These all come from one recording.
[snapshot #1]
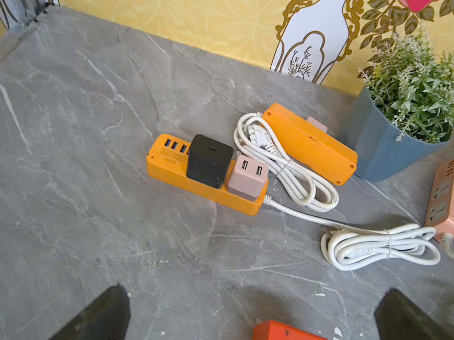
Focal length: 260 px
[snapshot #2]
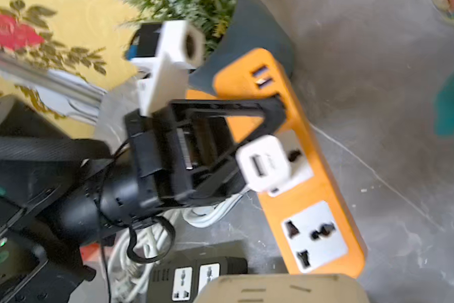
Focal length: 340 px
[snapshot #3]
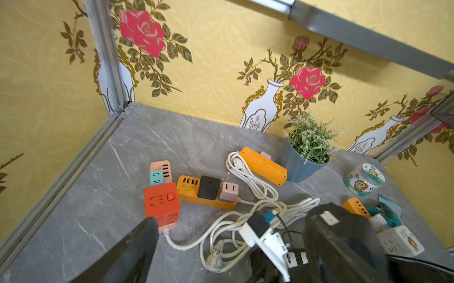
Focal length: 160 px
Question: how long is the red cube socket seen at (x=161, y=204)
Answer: About 0.09 m.

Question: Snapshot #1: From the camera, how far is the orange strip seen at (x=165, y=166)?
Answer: About 0.33 m.

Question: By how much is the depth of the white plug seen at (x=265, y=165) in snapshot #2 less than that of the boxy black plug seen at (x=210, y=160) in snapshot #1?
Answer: 0.10 m.

